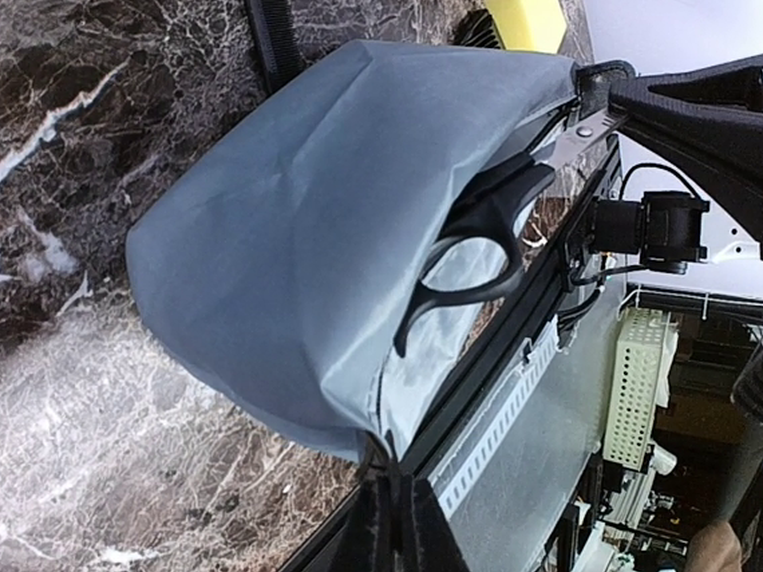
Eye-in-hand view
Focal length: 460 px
Input: To widen the gap between the grey pouch and the scissors by moving only the grey pouch, should it be shoved left or right in the image?
[A] left
[B] right
Output: [A] left
Input: If a person has spotted the scissors, is looking rightward in the picture the right advice for finding the grey pouch?
[A] no
[B] yes
Output: [A] no
